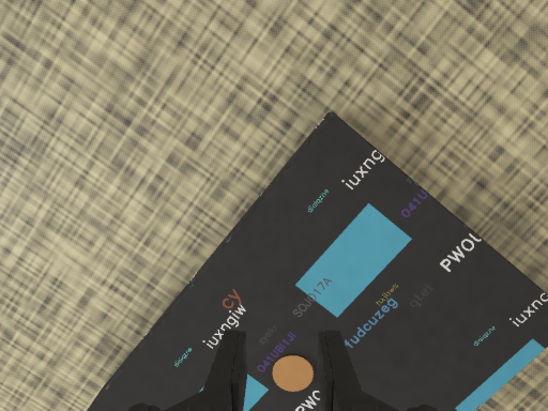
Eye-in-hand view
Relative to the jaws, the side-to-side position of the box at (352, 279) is 1.4 inches right.
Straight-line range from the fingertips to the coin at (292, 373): 3.5 inches.
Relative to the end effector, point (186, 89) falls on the left.
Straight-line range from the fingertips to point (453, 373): 5.1 inches.
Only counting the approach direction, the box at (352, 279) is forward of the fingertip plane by 2.7 inches.
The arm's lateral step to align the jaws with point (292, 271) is 0.2 inches right.
